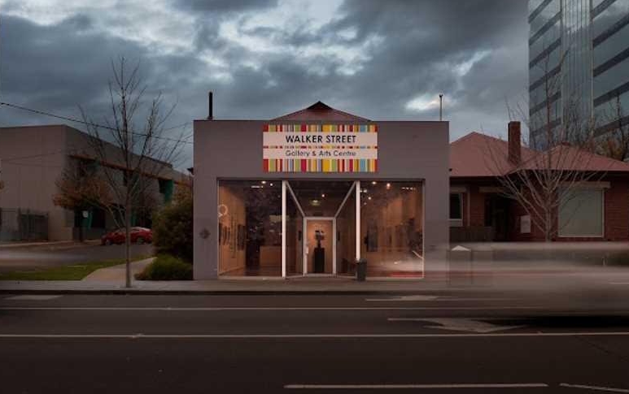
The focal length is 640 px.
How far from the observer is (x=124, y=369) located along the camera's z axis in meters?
7.71

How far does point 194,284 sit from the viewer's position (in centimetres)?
1933

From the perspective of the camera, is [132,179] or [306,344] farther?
[132,179]

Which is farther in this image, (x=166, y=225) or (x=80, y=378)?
(x=166, y=225)

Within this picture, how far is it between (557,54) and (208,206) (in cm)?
5108

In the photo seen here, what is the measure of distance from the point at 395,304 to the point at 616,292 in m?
5.08

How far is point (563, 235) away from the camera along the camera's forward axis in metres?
27.4

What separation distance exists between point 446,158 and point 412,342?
491 inches

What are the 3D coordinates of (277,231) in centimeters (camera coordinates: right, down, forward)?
(-129, 118, 2192)

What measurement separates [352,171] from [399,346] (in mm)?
12341

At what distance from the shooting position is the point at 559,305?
11.8 m

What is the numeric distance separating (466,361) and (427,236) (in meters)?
13.2

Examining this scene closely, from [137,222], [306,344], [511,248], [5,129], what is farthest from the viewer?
[137,222]

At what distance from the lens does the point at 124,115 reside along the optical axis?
19160 mm

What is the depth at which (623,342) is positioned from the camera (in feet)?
31.6

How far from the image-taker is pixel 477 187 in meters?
28.7

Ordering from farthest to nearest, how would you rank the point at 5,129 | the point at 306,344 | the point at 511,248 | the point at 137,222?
1. the point at 137,222
2. the point at 5,129
3. the point at 511,248
4. the point at 306,344

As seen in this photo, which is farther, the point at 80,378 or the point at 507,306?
the point at 507,306

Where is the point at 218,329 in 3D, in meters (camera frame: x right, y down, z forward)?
(-1.66, 2.29, 10.96)

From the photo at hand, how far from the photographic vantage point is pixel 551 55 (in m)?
62.3

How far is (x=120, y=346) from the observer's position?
362 inches

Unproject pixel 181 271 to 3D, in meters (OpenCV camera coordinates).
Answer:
(-4.40, 2.47, 20.99)

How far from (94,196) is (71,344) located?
125 feet
